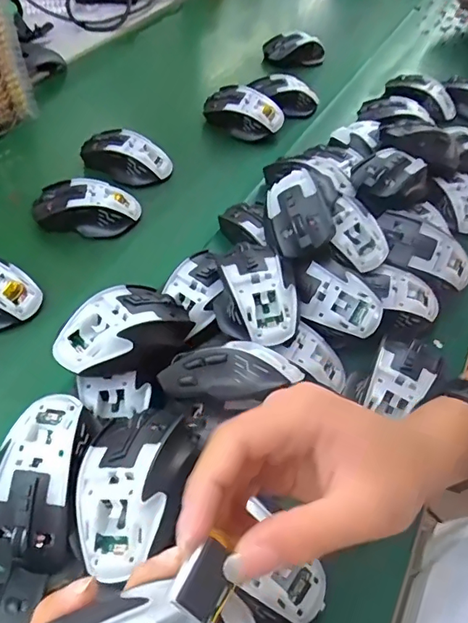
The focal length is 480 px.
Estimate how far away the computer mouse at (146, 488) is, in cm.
32.3
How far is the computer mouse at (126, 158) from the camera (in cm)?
61.9
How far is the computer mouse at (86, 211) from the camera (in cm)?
55.5
